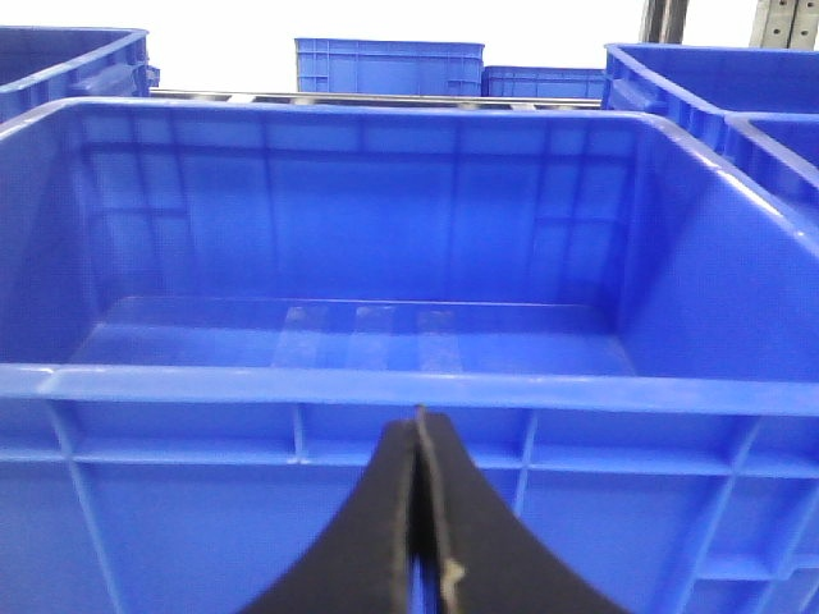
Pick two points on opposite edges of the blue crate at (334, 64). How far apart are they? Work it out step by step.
Physical size ≈ 35.8 cm
Edge pixels: (298, 64), (480, 70)
Apparent size = √((480 − 298)² + (70 − 64)²) = 182 px
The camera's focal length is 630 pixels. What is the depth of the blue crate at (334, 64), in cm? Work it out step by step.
Distance = focal length × physical size ÷ apparent size = 630 × 35.8 ÷ 182 = 123.9 cm
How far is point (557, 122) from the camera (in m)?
0.430
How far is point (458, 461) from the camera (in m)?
0.095
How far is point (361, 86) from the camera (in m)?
1.243
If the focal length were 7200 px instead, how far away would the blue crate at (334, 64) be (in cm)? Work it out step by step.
Distance = focal length × physical size ÷ apparent size = 7200 × 35.8 ÷ 182 = 1416.3 cm
